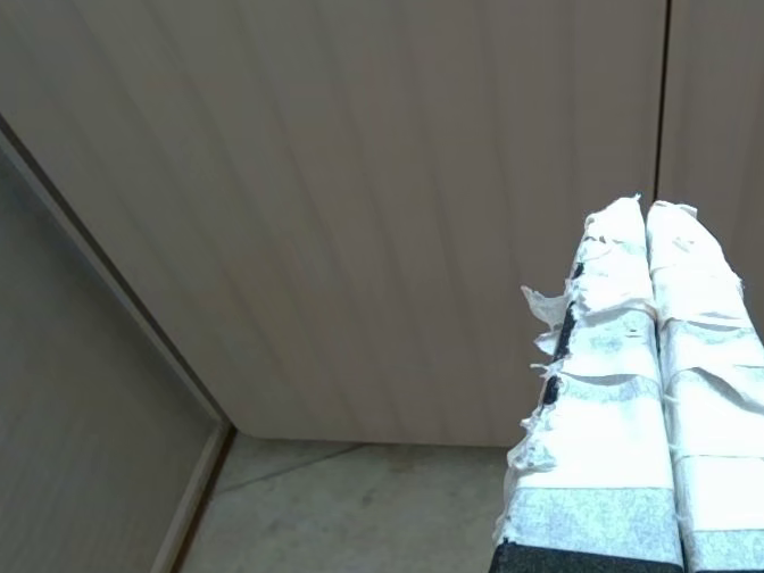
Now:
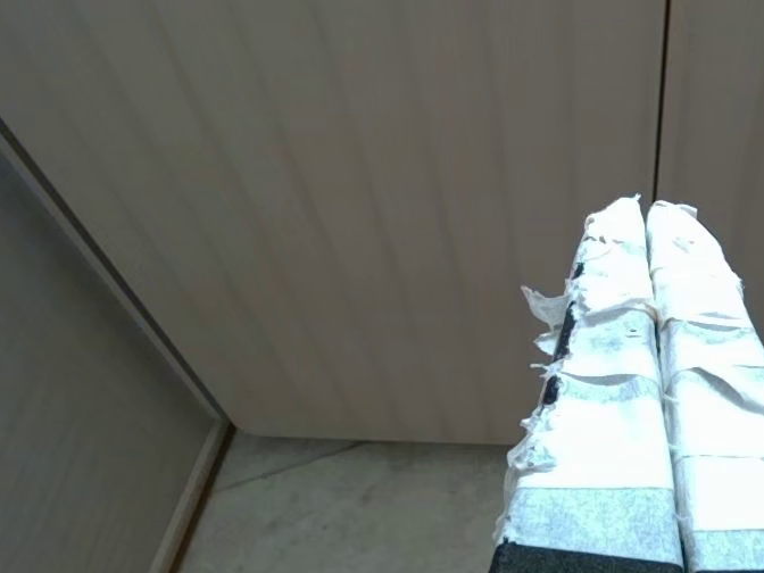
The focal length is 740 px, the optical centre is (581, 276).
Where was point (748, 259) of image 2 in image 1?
[749, 260]
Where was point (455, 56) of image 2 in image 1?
[457, 58]
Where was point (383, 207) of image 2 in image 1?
[385, 209]
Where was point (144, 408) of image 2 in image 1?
[146, 410]
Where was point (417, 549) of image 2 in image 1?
[418, 551]
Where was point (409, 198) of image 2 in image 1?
[411, 200]
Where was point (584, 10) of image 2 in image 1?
[586, 13]
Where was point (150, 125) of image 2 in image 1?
[154, 127]
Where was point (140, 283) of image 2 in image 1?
[142, 285]
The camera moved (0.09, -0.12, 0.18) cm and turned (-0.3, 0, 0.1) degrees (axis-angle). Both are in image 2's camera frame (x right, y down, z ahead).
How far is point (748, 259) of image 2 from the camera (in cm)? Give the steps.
In image 1: (749, 260)
Lens distortion: small
Corrected for the turn = (749, 260) rotated by (0.3, 0, -0.1) degrees = (749, 256)
Shift in y = 256 - 259 = -3 px, too small to triangulate
Depth ≈ 54.3 cm
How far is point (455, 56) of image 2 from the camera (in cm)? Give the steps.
In image 1: (457, 58)
Lens distortion: small
Corrected for the turn = (457, 58) rotated by (0.3, 0, -0.1) degrees = (456, 54)
Shift in y = 54 - 56 = -2 px, too small to triangulate
Depth ≈ 41.7 cm
